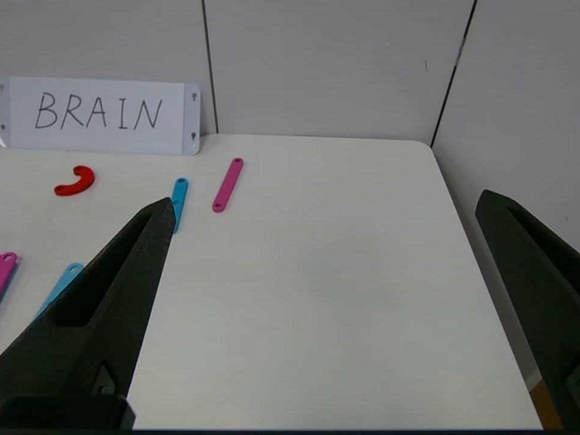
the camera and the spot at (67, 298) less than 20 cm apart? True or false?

True.

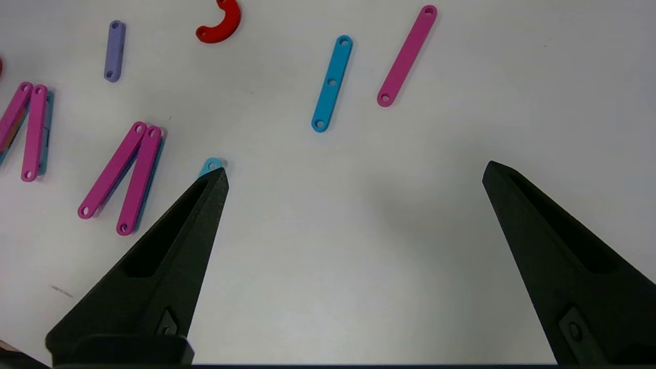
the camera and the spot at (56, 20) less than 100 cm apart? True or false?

True.

